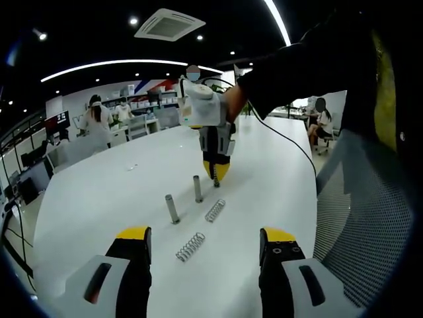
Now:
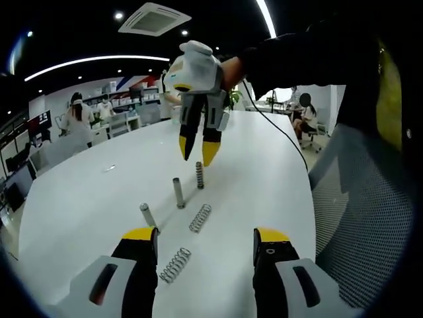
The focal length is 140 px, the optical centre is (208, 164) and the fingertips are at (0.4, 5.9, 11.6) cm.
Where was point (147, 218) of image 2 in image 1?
[169, 207]
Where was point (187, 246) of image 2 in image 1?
[202, 231]
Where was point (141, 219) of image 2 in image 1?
[162, 210]
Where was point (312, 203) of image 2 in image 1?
[317, 204]
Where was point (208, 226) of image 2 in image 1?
[222, 217]
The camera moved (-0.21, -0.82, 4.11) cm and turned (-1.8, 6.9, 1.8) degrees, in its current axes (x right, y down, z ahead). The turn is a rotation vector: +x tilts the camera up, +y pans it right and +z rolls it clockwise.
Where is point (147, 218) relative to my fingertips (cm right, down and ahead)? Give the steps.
In image 1: (169, 207)
Lens distortion: too large to triangulate
Estimated depth ≈ 16.7 cm
Right of the camera ≈ -8.3 cm
Down from the camera ≈ 7.3 cm
Offset = (right, down, depth) - fingertips = (-8.3, 7.3, 16.7) - (0.4, 5.9, 11.6) = (-8.7, 1.4, 5.1) cm
Would the fingertips close on that exact spot? no
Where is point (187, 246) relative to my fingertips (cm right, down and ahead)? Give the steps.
In image 1: (202, 231)
Lens distortion: too large to triangulate
Estimated depth ≈ 16.9 cm
Right of the camera ≈ -2.9 cm
Down from the camera ≈ 11.3 cm
Offset = (right, down, depth) - fingertips = (-2.9, 11.3, 16.9) - (0.4, 5.9, 11.6) = (-3.3, 5.4, 5.3) cm
Would the fingertips close on that exact spot? no
